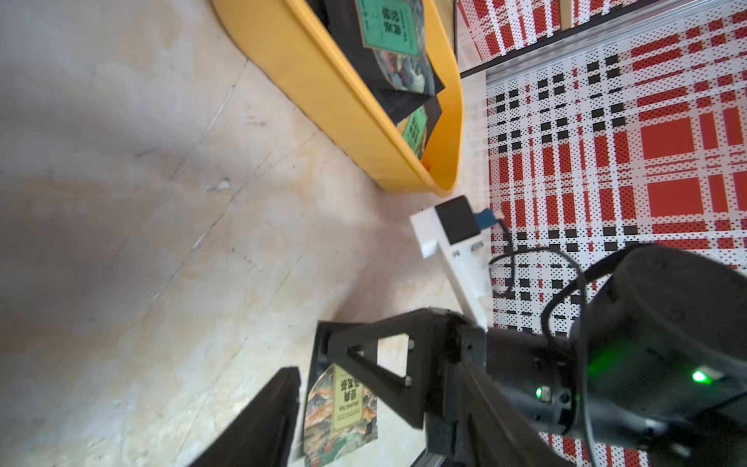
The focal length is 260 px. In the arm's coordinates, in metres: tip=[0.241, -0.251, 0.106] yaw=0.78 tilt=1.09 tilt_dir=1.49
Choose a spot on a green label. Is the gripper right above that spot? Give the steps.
Green label: pixel (387, 23)
Spot straight below the gripper: (236, 340)
Offset right in the image ≈ 0.051 m
Offset up in the image ≈ 0.193 m
Image right, in the arm's axes = (cos(yaw), sin(yaw)) = (cos(0.78), sin(0.78)) = (0.711, 0.703)
Image up, in the arm's axes = (-sin(yaw), cos(yaw)) = (-0.703, 0.711)
Move = offset right × image right + offset up × image up = 0.051 × (0.711, 0.703) + 0.193 × (-0.703, 0.711) = (-0.099, 0.173) m
New position = tip + move = (0.241, -0.251) + (-0.099, 0.173) = (0.142, -0.078) m
Length of the move = √((-0.099)² + 0.173²) = 0.199 m
Lined up (within 0.02 m)? 0.199 ≥ 0.02, so no
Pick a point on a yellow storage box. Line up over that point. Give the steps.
Yellow storage box: pixel (276, 30)
Spot straight below the gripper: (236, 340)
Offset right in the image ≈ -0.014 m, ignoring height (the point only appears right of the landing spot because of the viewpoint)
Offset up in the image ≈ 0.155 m
Image right, in the arm's axes = (cos(yaw), sin(yaw)) = (cos(0.78), sin(0.78)) = (0.711, 0.703)
Image up, in the arm's axes = (-sin(yaw), cos(yaw)) = (-0.703, 0.711)
Move = offset right × image right + offset up × image up = -0.014 × (0.711, 0.703) + 0.155 × (-0.703, 0.711) = (-0.119, 0.100) m
New position = tip + move = (0.241, -0.251) + (-0.119, 0.100) = (0.122, -0.151) m
Length of the move = √((-0.119)² + 0.100²) = 0.155 m
Lined up already (within 0.02 m)? 0.155 ≥ 0.02, so no
